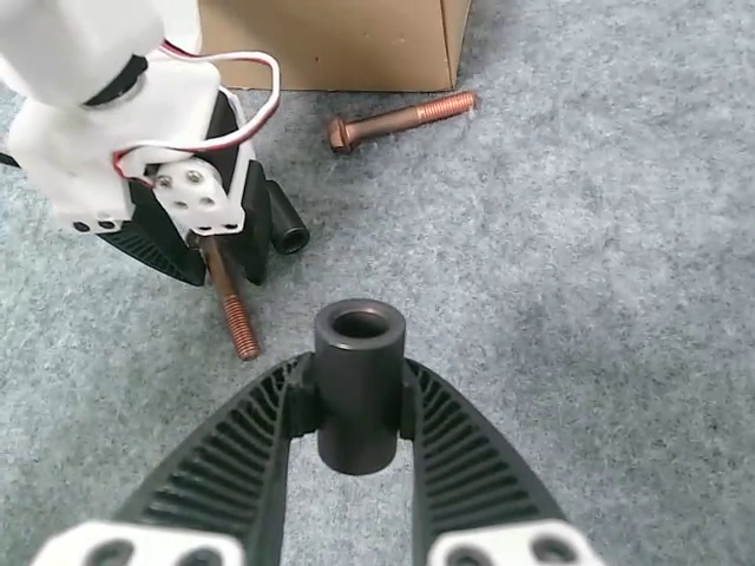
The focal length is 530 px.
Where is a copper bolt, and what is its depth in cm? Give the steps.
Position in the image: (345, 135)
Edge pixels: (329, 137), (471, 108)
Size in pixels = sqrt((471 - 329)^2 + (137 - 108)^2) = 145 px
Actual size: about 7.1 cm
Distance = focal length * actual size / size in pixels = 530 * 7.1 / 145 = 26.0 cm
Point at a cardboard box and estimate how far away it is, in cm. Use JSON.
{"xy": [394, 46], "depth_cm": 24.8}
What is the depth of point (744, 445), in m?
0.191
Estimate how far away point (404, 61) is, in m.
0.256
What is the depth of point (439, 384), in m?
0.118
